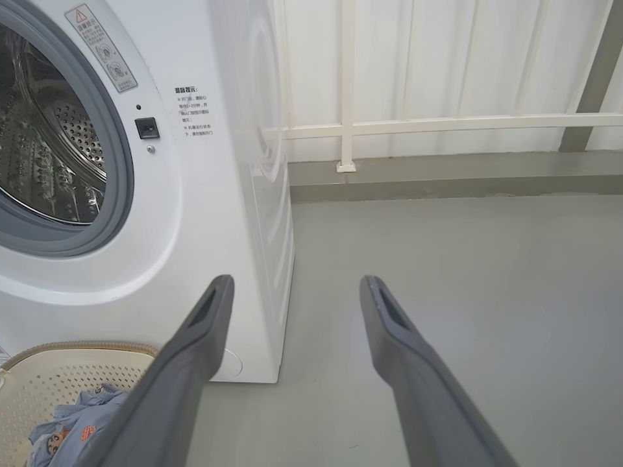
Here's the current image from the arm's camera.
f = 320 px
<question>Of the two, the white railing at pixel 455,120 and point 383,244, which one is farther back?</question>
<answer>The white railing at pixel 455,120.</answer>
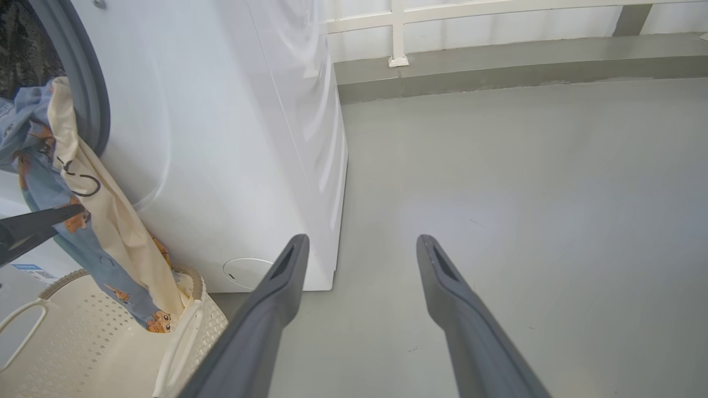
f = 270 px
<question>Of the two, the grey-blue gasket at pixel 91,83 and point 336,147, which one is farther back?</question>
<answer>Point 336,147.</answer>
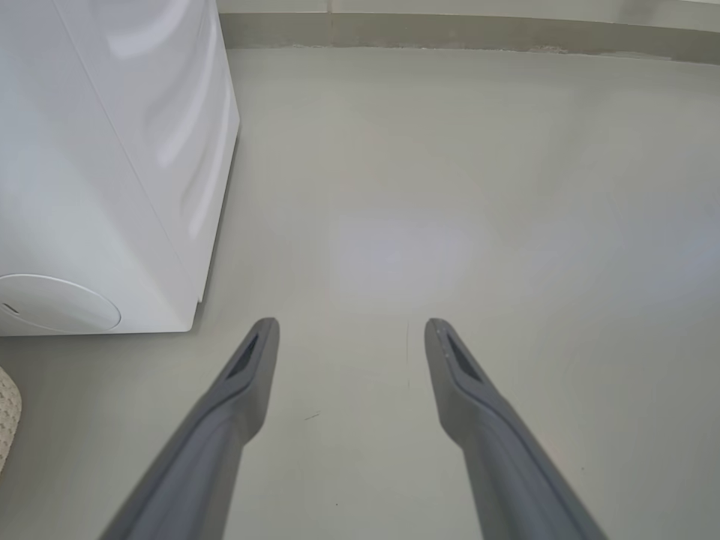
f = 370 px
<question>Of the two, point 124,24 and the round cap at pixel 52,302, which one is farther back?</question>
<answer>The round cap at pixel 52,302.</answer>
